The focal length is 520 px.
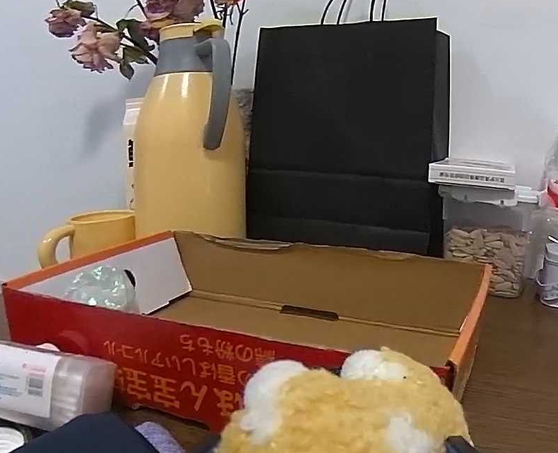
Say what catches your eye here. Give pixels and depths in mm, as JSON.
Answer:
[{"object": "yellow-and-white plush toy", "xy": [342, 448], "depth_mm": 103}]

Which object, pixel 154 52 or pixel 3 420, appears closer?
pixel 3 420

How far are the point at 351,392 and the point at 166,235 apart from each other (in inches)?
17.55

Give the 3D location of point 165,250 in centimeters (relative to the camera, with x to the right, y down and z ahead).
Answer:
(-11.8, 2.3, 53.5)

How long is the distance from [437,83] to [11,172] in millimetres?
984

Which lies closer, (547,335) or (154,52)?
(547,335)

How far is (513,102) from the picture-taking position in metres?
0.64

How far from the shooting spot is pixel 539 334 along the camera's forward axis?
1.447 ft

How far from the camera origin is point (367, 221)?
640 millimetres

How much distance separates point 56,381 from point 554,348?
1.313 feet

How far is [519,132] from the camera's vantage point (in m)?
0.65

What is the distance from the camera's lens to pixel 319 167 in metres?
0.67

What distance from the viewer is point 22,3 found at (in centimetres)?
105.2

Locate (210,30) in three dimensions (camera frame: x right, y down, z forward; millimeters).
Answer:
(-83, -233, 584)

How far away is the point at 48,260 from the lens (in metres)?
0.60

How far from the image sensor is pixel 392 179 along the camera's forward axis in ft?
2.03

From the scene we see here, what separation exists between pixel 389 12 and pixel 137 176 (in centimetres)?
41.6
